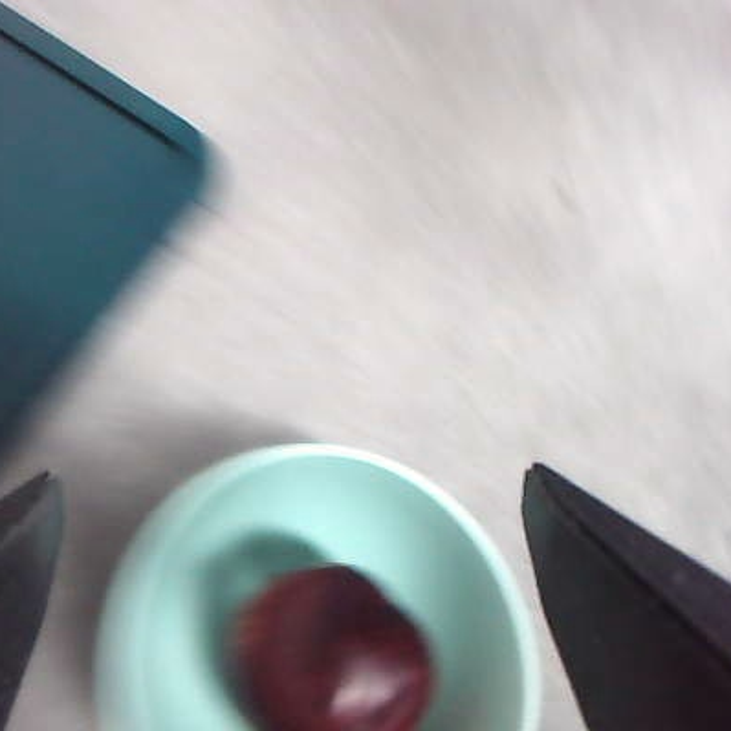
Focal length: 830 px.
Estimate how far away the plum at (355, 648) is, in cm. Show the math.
True size ≈ 5.6 cm
Endpoints: (237, 648), (425, 648)
Size in pixels = 425 - 237 = 188 px
Distance = focal length * true size / size in pixels = 830 * 5.6 / 188 = 24.7 cm
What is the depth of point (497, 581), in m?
0.254
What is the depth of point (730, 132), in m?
0.429
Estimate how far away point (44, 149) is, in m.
0.348
